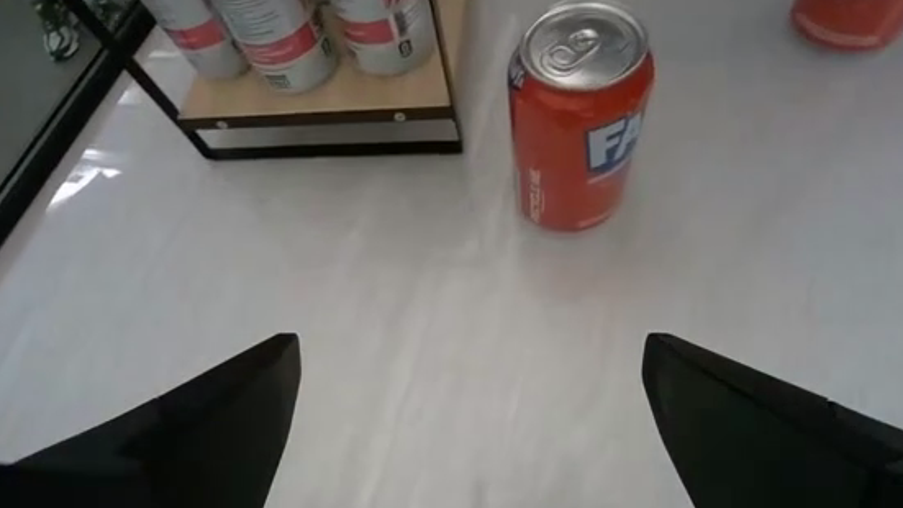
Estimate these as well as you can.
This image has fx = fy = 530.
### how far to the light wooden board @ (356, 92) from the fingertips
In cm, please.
The light wooden board @ (356, 92) sits 27.1 cm from the gripper's fingertips.

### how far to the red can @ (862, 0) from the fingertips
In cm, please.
The red can @ (862, 0) sits 35.9 cm from the gripper's fingertips.

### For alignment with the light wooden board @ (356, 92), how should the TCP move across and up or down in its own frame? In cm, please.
The alignment correction needed for the light wooden board @ (356, 92) in the gripper frame is 5.0 cm to the left and 4.2 cm up.

